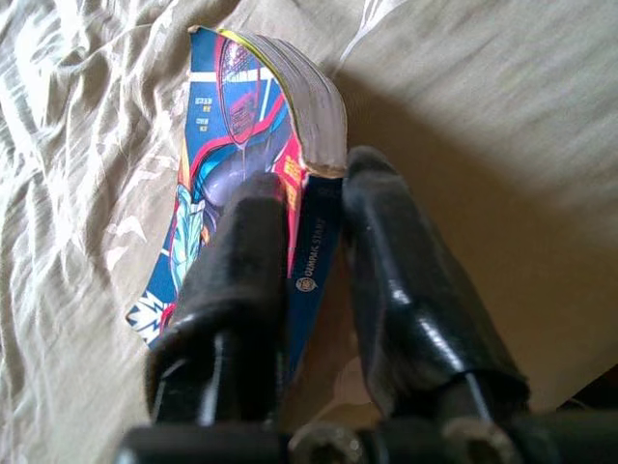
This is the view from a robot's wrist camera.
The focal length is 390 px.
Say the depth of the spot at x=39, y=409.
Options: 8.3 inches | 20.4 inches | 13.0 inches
13.0 inches
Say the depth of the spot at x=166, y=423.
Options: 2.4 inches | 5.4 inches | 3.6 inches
2.4 inches
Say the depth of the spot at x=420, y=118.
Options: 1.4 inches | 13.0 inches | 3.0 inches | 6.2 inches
6.2 inches
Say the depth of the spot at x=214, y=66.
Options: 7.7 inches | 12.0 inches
7.7 inches
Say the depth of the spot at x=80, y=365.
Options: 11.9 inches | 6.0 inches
11.9 inches
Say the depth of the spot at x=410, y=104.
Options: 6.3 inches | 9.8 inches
6.3 inches
